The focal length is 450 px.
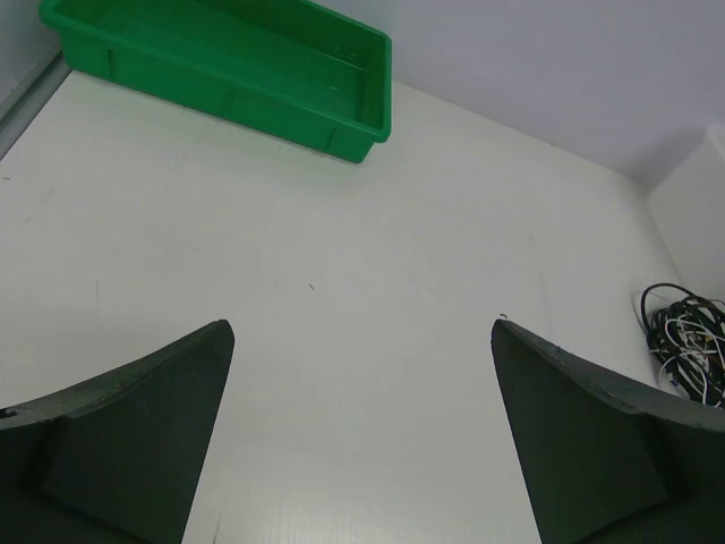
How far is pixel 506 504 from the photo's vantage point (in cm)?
38.8

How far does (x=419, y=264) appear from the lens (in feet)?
1.667

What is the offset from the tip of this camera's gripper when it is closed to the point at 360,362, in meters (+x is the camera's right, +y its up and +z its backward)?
(0.010, -0.057, -0.265)

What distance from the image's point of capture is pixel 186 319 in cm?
38.0

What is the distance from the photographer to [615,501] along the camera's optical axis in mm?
75

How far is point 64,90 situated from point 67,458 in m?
0.538

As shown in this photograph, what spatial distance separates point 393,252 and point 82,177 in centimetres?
32.3

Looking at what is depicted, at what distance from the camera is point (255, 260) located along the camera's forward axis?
0.436m

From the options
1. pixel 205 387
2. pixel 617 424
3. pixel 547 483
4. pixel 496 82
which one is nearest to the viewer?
pixel 617 424

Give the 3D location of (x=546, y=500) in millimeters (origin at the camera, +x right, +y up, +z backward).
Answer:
(47, -52, -104)

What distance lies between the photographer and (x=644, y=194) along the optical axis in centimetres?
81.6

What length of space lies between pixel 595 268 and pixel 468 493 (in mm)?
405

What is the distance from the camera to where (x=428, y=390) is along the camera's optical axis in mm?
423

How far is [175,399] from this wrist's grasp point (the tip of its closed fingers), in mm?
60

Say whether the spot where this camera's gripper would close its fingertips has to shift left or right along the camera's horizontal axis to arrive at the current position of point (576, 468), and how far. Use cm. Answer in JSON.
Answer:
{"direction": "right", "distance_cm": 4.8}

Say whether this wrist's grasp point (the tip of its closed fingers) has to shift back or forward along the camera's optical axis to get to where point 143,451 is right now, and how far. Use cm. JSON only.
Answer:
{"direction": "back", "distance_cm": 5.7}

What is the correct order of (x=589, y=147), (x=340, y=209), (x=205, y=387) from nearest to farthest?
(x=205, y=387)
(x=340, y=209)
(x=589, y=147)

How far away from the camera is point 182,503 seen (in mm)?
112

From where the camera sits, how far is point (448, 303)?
491 mm

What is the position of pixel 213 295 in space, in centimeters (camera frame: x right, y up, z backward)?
(-12.5, -1.1, -40.0)

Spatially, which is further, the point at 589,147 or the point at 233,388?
the point at 589,147

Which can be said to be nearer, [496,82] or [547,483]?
[547,483]

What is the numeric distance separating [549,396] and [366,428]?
30.0 centimetres

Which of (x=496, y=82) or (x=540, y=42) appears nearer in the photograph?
(x=540, y=42)

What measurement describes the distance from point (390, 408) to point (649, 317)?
0.442m

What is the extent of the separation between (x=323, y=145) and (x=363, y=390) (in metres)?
0.304

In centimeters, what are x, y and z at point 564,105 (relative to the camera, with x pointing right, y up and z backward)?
(36.2, 30.0, -73.0)
